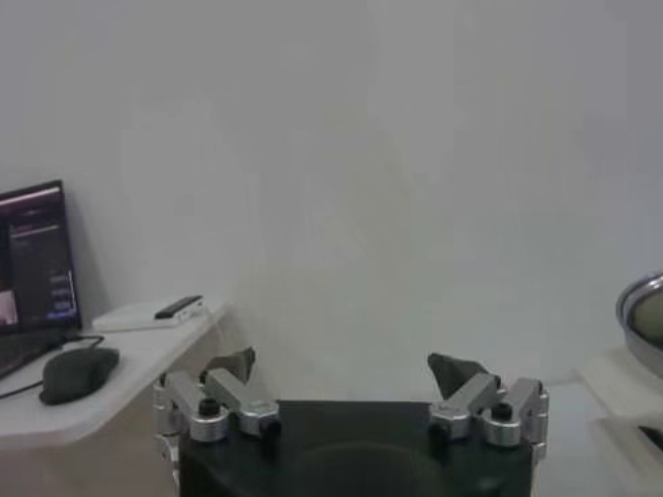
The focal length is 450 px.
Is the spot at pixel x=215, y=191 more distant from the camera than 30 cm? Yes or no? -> Yes.
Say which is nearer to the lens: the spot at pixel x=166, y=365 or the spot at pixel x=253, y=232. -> spot at pixel x=166, y=365
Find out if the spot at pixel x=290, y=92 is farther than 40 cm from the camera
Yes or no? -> Yes.
